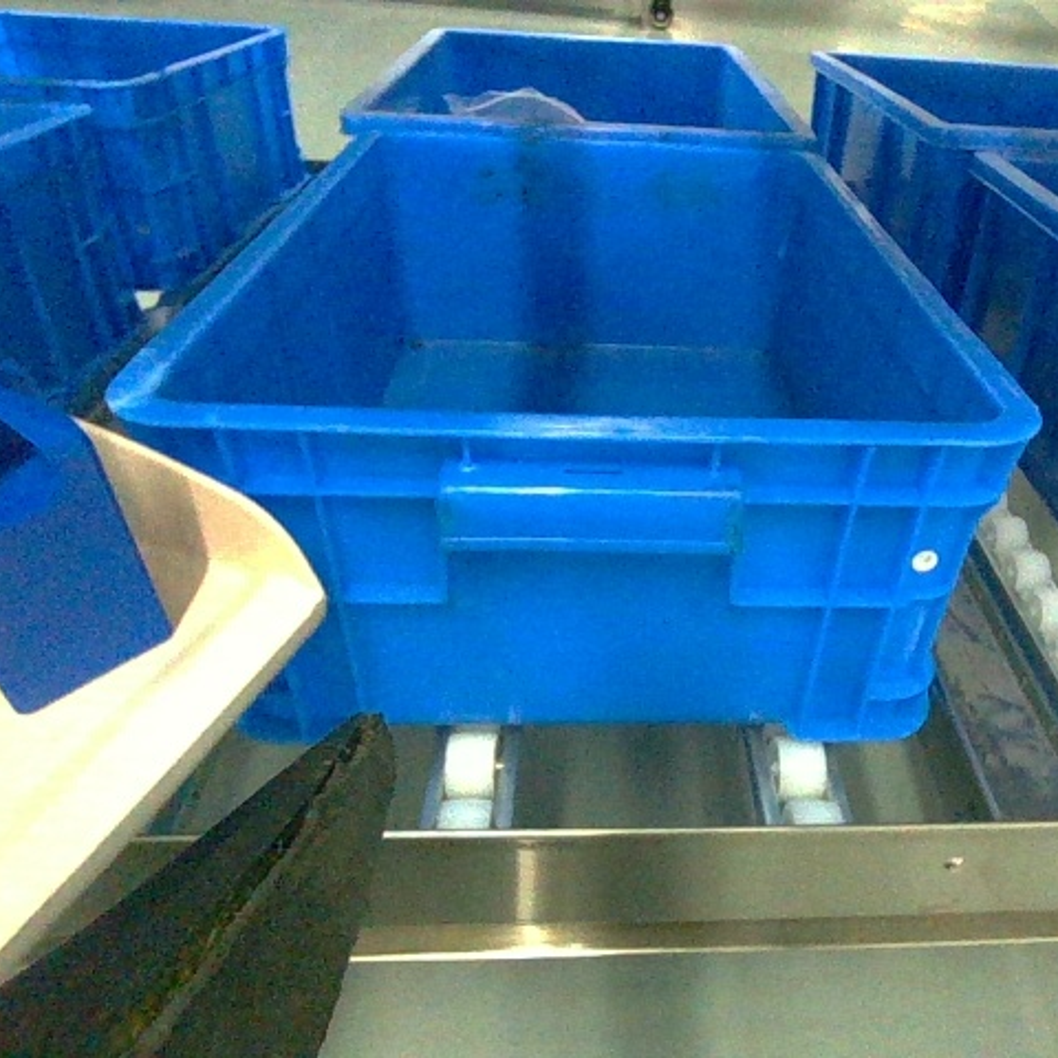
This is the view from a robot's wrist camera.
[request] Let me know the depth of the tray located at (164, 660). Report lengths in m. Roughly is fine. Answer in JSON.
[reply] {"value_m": 0.27}
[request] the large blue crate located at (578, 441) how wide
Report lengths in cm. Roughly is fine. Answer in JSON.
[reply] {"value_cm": 30}
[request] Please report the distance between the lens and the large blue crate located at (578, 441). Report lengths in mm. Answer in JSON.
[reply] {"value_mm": 286}
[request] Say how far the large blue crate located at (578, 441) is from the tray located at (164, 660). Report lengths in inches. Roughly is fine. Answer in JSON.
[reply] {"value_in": 6}
